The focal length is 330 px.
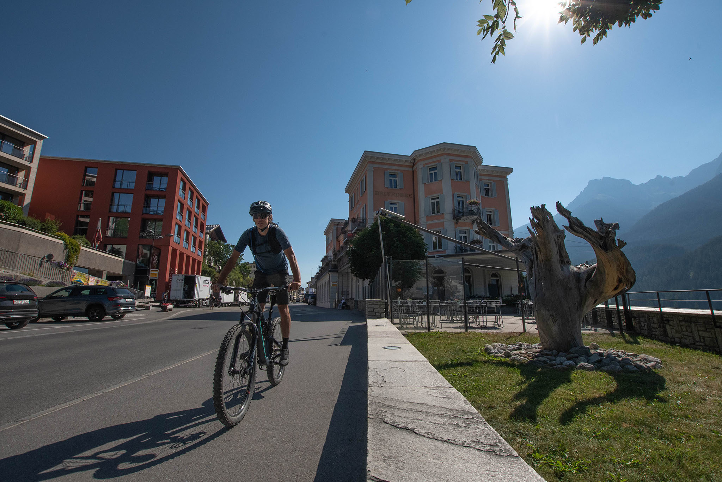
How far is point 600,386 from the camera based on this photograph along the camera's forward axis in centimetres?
362

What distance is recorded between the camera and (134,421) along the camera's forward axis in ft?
9.27

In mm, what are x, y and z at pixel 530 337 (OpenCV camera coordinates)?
(4331, 2466, 8453)

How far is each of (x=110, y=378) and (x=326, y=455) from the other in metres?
3.73

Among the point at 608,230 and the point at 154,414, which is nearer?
the point at 154,414

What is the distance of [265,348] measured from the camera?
3.60 metres

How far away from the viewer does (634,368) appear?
14.6ft

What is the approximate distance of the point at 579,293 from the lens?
220 inches

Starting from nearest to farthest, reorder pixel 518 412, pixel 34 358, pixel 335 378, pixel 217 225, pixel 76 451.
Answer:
pixel 76 451
pixel 518 412
pixel 335 378
pixel 34 358
pixel 217 225

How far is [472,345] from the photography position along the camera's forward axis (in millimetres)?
6723

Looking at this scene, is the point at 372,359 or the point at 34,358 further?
the point at 34,358

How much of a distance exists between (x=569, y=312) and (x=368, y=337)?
11.8ft

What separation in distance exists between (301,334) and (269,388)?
649 centimetres

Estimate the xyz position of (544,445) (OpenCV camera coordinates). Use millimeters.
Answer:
(1211, 1345, 2178)

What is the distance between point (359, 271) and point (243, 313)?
2200 centimetres

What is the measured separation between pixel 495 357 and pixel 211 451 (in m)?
4.63

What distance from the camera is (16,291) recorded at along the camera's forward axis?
10.4m

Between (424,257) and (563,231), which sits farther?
(424,257)

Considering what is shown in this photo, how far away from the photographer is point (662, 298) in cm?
895

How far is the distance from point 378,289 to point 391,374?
10720 mm

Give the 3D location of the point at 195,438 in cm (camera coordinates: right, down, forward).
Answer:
(-125, 149, 249)

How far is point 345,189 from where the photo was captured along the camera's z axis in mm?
42500

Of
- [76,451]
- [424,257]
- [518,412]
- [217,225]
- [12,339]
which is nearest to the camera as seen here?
[76,451]
